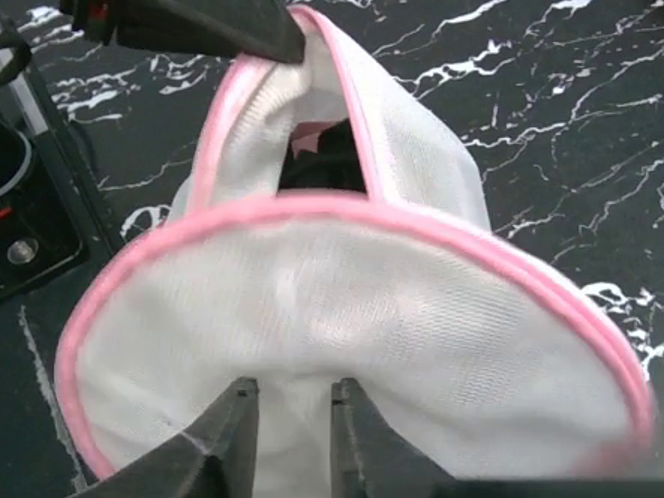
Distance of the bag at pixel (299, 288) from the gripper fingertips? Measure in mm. Roughly 30 millimetres
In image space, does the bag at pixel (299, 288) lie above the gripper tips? Yes
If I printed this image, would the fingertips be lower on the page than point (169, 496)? No
